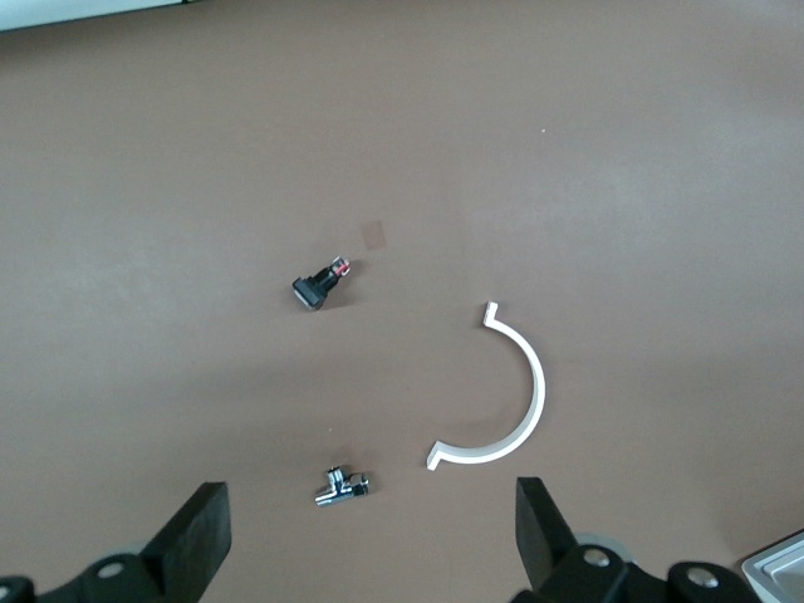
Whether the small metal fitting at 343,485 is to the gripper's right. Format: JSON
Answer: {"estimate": false}
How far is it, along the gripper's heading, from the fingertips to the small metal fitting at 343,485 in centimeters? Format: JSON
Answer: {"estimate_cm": 36.3}
